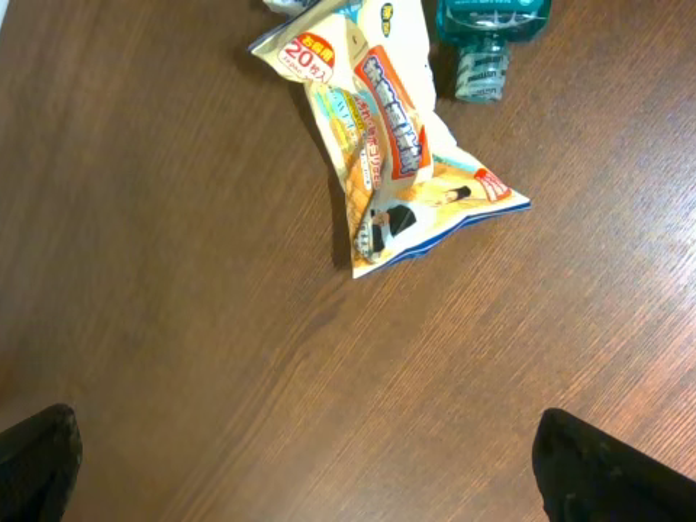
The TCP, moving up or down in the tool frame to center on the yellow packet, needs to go 68 millimetres up.
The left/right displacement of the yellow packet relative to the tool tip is 27 millimetres to the right.
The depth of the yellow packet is 305 millimetres.
